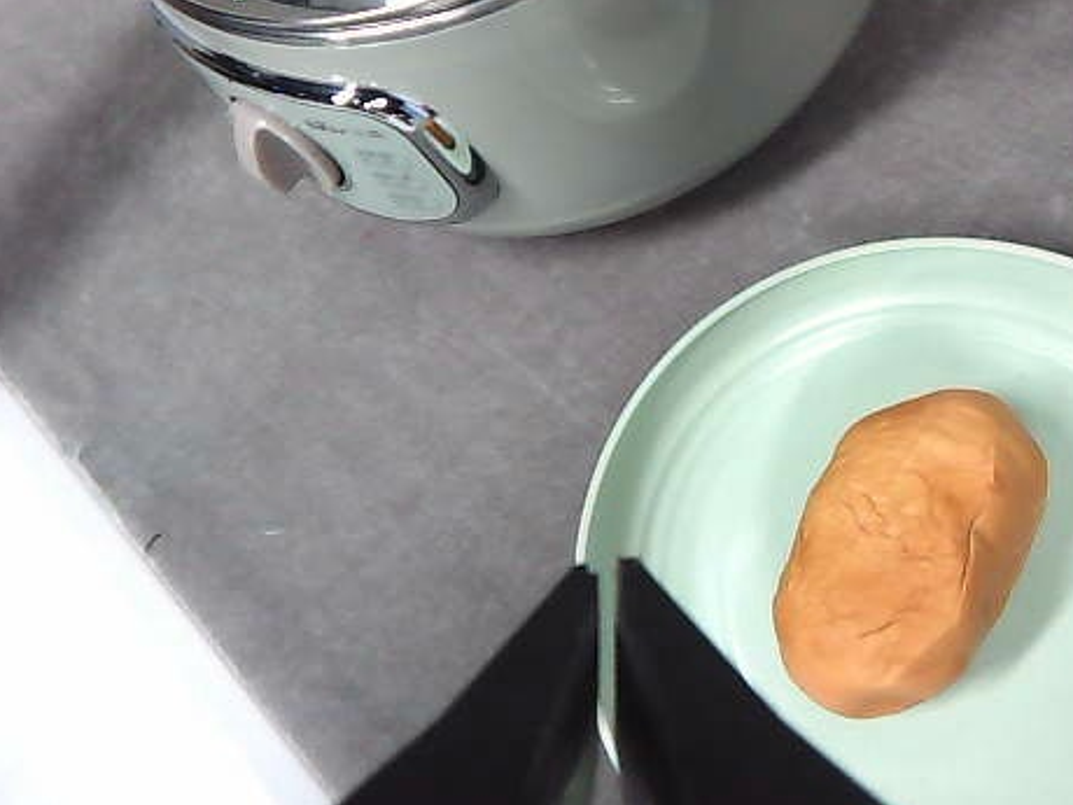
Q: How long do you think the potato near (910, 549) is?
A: Best guess, 9.1 cm.
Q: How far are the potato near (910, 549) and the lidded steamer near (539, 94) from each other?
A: Just about 15.3 cm.
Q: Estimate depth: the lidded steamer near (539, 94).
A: The lidded steamer near (539, 94) sits about 28.7 cm away.
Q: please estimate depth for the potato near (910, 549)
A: It's roughly 26.1 cm from the lens.
